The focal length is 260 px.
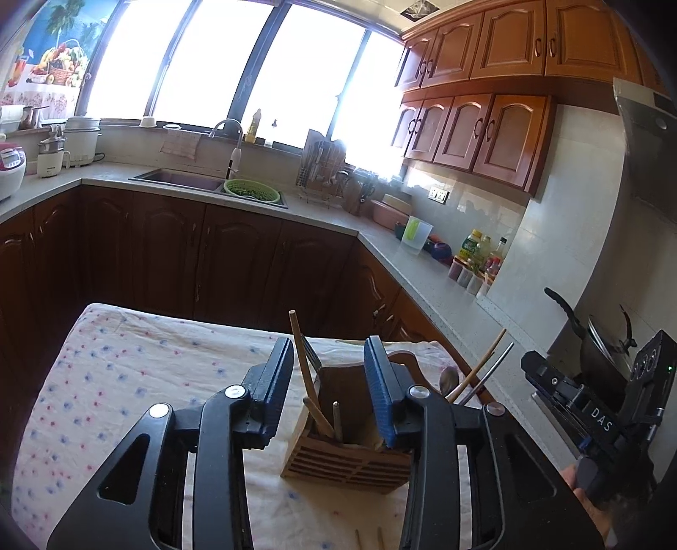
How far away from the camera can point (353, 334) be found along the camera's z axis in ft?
3.658

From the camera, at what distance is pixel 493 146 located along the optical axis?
2.657ft

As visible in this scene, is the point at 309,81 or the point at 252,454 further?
the point at 309,81

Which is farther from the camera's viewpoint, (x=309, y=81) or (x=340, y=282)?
(x=309, y=81)

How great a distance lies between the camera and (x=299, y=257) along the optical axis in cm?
124.3

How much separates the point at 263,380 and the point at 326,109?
75.43 inches

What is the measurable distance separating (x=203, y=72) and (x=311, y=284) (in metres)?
1.642

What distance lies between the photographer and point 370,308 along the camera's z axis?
3.372ft

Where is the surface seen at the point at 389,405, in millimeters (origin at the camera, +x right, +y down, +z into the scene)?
(20, 41, 76)

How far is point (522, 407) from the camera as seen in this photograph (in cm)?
38.3

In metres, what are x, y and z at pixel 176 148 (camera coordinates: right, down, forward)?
(-0.918, -0.796, 1.275)

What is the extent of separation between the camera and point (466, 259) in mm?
1099

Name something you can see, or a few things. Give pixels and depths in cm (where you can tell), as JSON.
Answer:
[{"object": "floral tablecloth", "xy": [127, 372], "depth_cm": 27.4}, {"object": "slatted wooden utensil holder", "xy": [347, 461], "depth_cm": 20.6}, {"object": "shiny metal fork", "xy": [311, 356]}]

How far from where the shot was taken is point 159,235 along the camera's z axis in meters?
1.020

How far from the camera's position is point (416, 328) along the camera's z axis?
2.464ft

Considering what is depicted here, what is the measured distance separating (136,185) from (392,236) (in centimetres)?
133.5

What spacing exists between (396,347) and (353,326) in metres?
0.586

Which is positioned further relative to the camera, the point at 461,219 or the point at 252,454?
the point at 461,219
